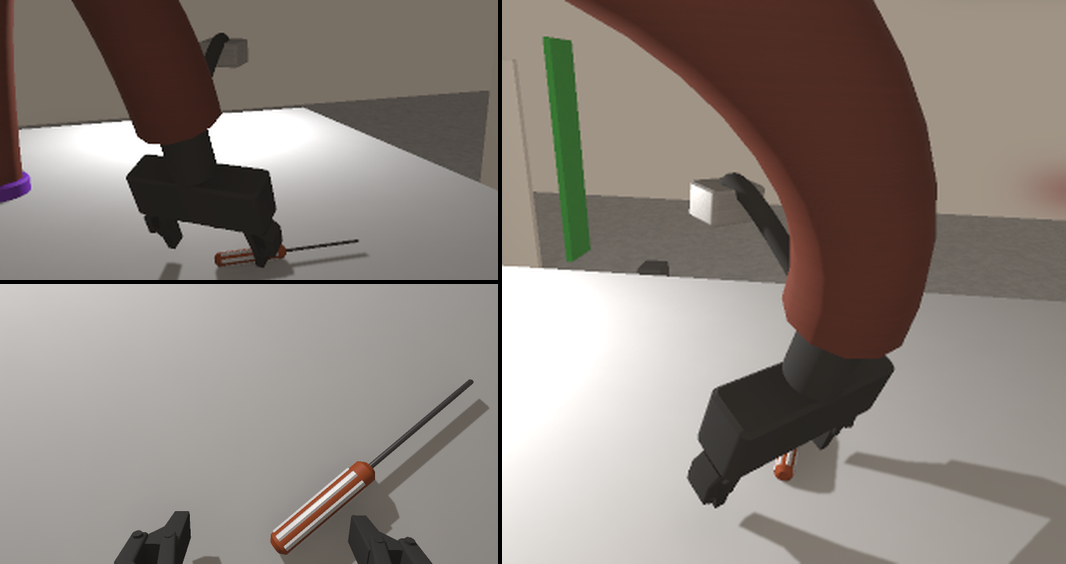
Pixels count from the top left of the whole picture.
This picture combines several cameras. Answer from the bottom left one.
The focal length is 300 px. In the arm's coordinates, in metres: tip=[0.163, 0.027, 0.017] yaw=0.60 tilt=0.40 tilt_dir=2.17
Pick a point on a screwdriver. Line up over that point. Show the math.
Screwdriver: at (340, 491)
Going straight down, the gripper lands at: (268, 522)
Gap right in the picture ≈ 0.040 m
Gap up in the picture ≈ 0.021 m
Picture right, in the arm's axes = (cos(yaw), sin(yaw)) = (cos(0.60), sin(0.60)) = (0.825, 0.565)
Picture up, in the arm's axes = (-sin(yaw), cos(yaw)) = (-0.565, 0.825)
Move = gap right × picture right + gap up × picture up = 0.040 × (0.825, 0.565) + 0.021 × (-0.565, 0.825) = (0.021, 0.040) m
Goal = tip + move = (0.163, 0.027) + (0.021, 0.040) = (0.184, 0.067) m
Length of the move = √(0.021² + 0.040²) = 0.045 m
Lined up before the move (within 0.02 m)? 0.045 ≥ 0.02, so no
